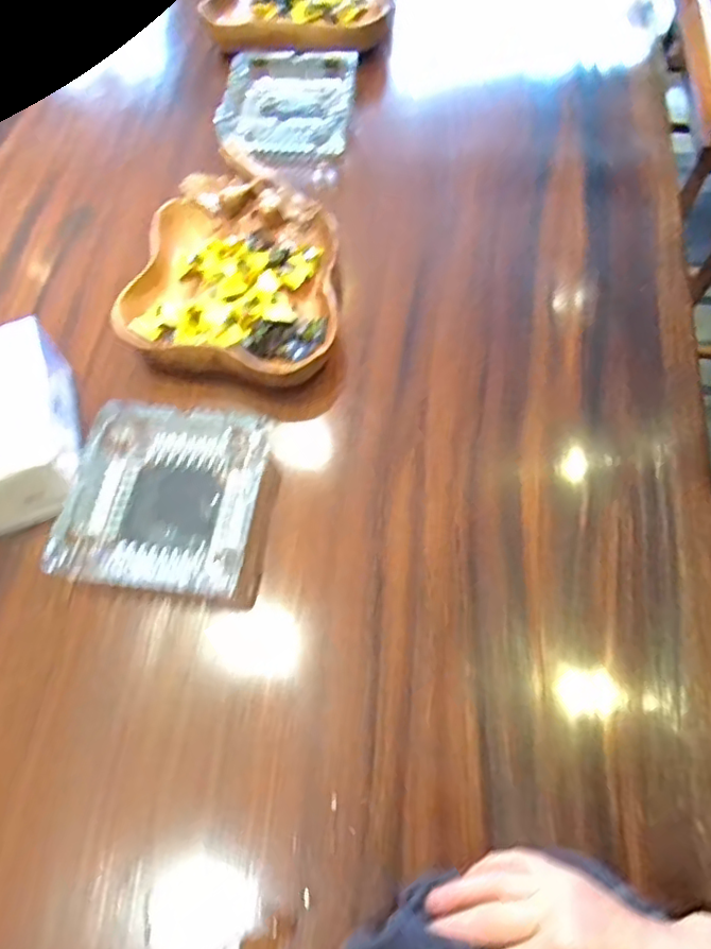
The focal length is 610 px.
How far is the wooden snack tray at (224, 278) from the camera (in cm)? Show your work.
Edge pixels: (110, 311), (338, 311)
Actual size ≈ 23.2 cm
Size in the image = 338 - 110 = 228 px
Distance from the camera = focal length · actual size / size in the image = 610 · 23.2 / 228 = 62.1 cm
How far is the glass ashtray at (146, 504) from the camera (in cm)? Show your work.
Edge pixels: (51, 526), (263, 559)
Actual size ≈ 17.6 cm
Size in the image = √((263 - 51)² + (559 - 526)²) = 215 px
Distance from the camera = focal length · actual size / size in the image = 610 · 17.6 / 215 = 49.9 cm
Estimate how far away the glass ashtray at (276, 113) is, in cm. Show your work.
Edge pixels: (216, 108), (352, 108)
Actual size ≈ 16.6 cm
Size in the image = 352 - 216 = 136 px
Distance from the camera = focal length · actual size / size in the image = 610 · 16.6 / 136 = 74.5 cm
